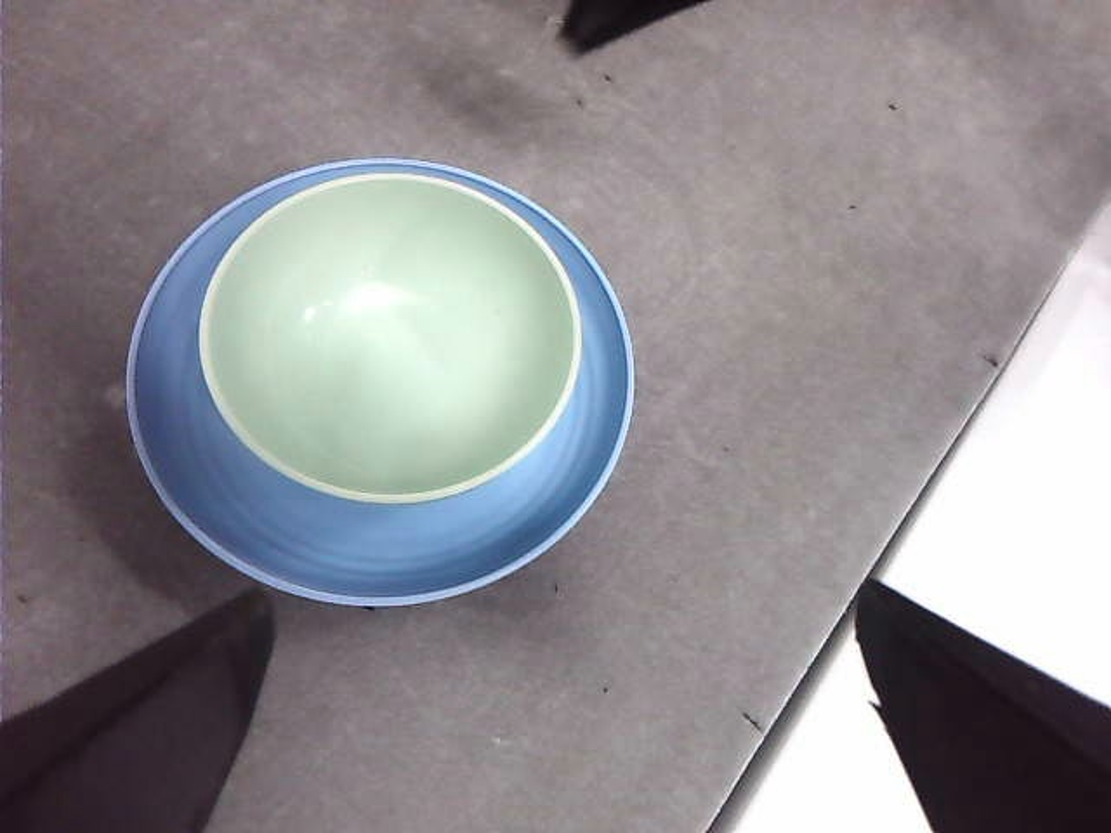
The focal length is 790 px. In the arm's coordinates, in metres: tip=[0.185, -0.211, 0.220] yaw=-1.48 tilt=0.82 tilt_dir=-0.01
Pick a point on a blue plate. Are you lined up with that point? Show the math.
Blue plate: at (325, 547)
Spot straight below the gripper: (518, 724)
Error right in the image ~ -0.074 m
Error up in the image ~ 0.058 m
Image right, in the arm's axes = (cos(yaw), sin(yaw)) = (cos(-1.48), sin(-1.48)) = (0.091, -0.996)
Image up, in the arm's axes = (-sin(yaw), cos(yaw)) = (0.996, 0.091)
Move = error right * image right + error up * image up = -0.074 * (0.091, -0.996) + 0.058 * (0.996, 0.091) = (0.051, 0.079) m
New position = tip + move = (0.185, -0.211) + (0.051, 0.079) = (0.236, -0.132) m
Distance to move = sqrt(0.051**2 + 0.079**2) = 0.094 m
Lined up (within 0.02 m)? 0.094 >= 0.02, so no
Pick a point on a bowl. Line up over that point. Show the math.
Bowl: at (391, 328)
Spot straight below the gripper: (518, 724)
Error right in the image ~ -0.060 m
Error up in the image ~ 0.159 m
Image right, in the arm's axes = (cos(yaw), sin(yaw)) = (cos(-1.48), sin(-1.48)) = (0.091, -0.996)
Image up, in the arm's axes = (-sin(yaw), cos(yaw)) = (0.996, 0.091)
Move = error right * image right + error up * image up = -0.060 * (0.091, -0.996) + 0.159 * (0.996, 0.091) = (0.153, 0.074) m
New position = tip + move = (0.185, -0.211) + (0.153, 0.074) = (0.338, -0.137) m
Distance to move = sqrt(0.153**2 + 0.074**2) = 0.170 m
Lined up before moving (within 0.02 m)? 0.170 >= 0.02, so no
